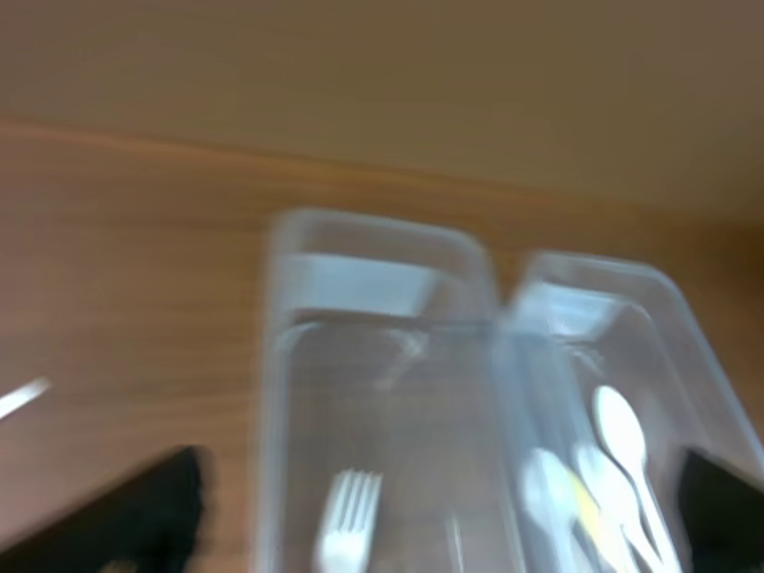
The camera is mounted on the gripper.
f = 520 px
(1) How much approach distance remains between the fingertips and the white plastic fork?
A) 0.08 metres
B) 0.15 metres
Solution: B
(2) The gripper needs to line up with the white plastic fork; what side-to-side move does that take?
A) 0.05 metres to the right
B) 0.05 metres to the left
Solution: B
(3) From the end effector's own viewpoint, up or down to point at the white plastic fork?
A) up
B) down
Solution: B
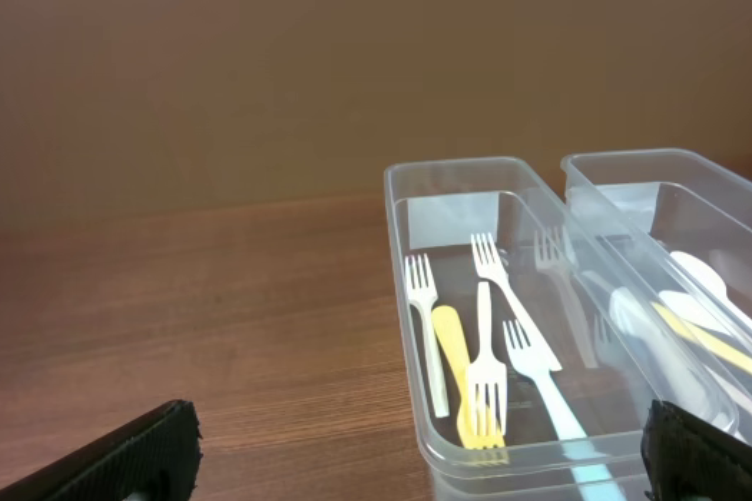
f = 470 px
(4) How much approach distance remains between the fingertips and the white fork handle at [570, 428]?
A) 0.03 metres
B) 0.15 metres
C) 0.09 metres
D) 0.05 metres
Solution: B
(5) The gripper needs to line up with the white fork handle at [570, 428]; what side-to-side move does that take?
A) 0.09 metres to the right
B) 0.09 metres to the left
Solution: A
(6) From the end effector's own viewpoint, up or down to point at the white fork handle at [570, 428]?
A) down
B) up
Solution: A
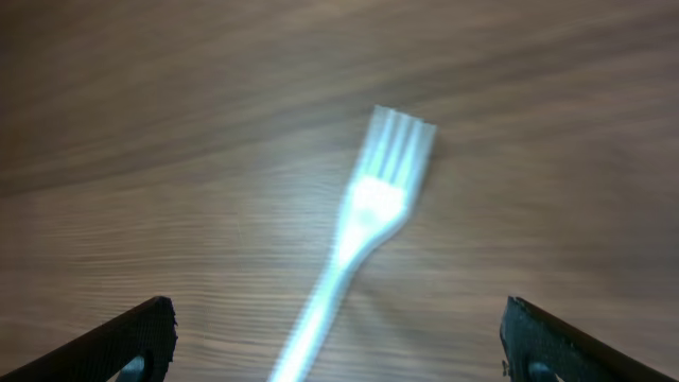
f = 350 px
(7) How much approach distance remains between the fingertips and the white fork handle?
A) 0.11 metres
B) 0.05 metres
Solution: B
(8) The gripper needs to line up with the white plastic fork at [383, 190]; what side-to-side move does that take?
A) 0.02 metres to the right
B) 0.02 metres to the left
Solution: A
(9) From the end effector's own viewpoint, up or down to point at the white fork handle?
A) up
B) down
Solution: B
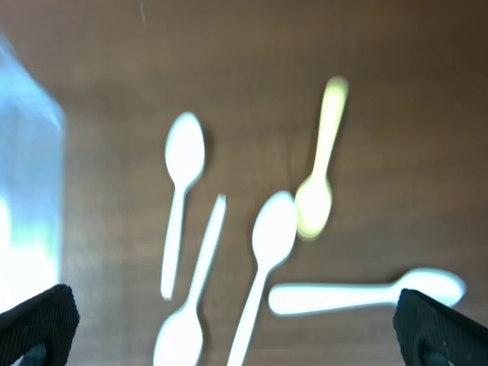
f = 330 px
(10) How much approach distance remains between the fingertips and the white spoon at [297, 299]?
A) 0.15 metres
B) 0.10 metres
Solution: A
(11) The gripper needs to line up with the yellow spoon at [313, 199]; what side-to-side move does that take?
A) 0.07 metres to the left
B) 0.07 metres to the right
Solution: B
